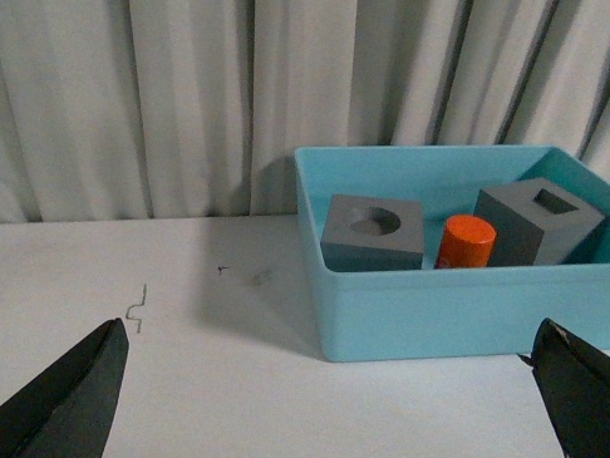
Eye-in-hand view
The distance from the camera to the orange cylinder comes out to 44.9 centimetres.
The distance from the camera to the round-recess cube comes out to 47.3 centimetres.
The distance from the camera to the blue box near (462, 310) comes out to 40.4 centimetres.
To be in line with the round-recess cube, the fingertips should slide 8.7 centimetres to the right.
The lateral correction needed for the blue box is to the right.
